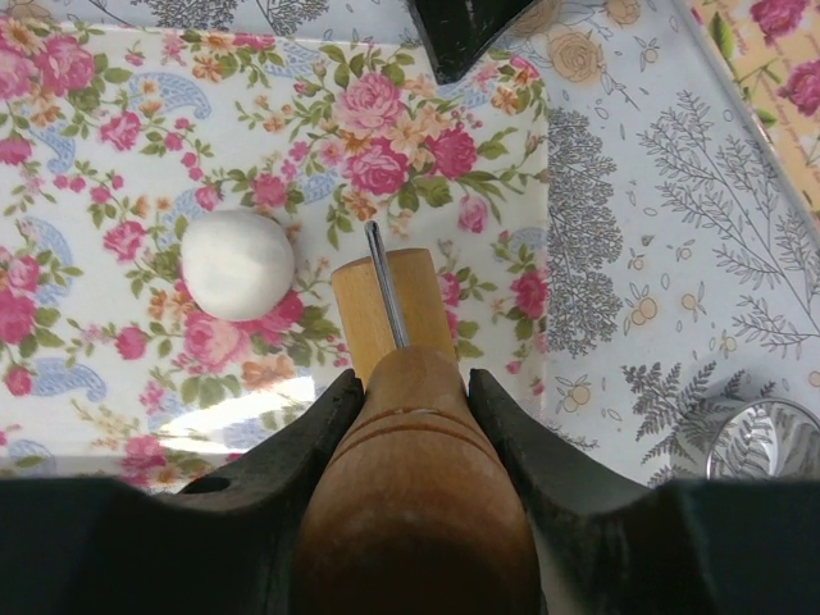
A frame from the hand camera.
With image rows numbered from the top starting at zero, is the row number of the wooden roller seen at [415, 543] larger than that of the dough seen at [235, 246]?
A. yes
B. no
A
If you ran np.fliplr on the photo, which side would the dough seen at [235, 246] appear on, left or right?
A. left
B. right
B
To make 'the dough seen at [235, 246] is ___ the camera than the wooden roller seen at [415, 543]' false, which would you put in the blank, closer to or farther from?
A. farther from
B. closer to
B
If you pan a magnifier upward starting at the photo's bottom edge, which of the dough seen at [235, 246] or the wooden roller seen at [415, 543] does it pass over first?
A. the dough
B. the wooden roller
B
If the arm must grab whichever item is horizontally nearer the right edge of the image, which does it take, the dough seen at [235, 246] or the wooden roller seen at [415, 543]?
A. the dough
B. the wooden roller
B
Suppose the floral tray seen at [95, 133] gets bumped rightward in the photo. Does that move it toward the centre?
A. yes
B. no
A
